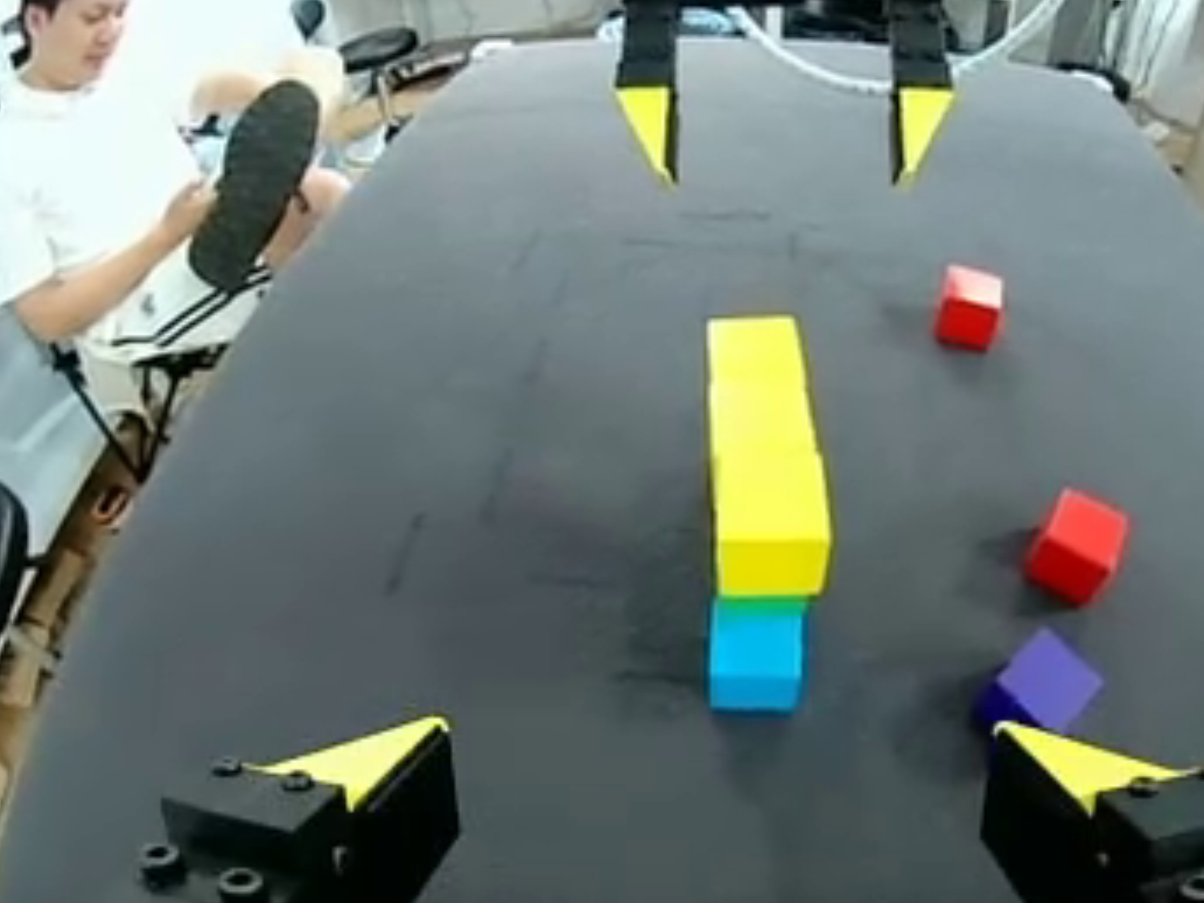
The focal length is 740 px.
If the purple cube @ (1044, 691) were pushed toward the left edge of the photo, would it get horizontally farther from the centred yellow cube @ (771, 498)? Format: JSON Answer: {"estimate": "no"}
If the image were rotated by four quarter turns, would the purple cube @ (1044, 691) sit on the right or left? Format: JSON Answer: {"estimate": "right"}
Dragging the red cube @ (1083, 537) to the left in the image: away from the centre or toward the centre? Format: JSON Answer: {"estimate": "toward the centre"}
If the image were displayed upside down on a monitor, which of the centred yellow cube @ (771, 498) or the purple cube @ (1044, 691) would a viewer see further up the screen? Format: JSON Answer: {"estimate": "the purple cube"}
